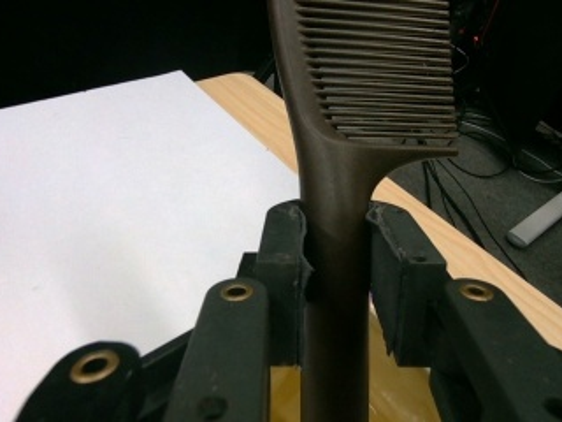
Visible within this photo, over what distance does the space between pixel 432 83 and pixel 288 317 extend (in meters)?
0.078

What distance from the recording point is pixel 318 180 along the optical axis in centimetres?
9.7

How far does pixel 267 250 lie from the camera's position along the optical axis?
8.1cm

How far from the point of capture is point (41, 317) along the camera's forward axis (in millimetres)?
256

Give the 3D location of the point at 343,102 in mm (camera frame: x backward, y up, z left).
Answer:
(-101, 29, -17)

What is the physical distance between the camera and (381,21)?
104 millimetres

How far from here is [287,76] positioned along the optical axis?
0.331 ft

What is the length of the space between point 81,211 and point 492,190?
148.3 centimetres

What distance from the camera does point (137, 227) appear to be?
0.315 meters

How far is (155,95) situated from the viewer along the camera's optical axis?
0.458 m

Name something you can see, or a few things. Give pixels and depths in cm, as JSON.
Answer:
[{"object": "dark brown comb", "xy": [345, 159], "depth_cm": 9.5}]

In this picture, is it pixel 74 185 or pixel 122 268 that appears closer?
pixel 122 268

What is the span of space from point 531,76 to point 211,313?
64.83 inches

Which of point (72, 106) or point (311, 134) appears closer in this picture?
point (311, 134)

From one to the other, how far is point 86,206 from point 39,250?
51 millimetres

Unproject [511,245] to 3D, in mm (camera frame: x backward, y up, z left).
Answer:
(-1234, -115, -777)

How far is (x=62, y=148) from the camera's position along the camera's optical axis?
14.98 inches

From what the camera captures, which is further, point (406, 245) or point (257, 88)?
point (257, 88)
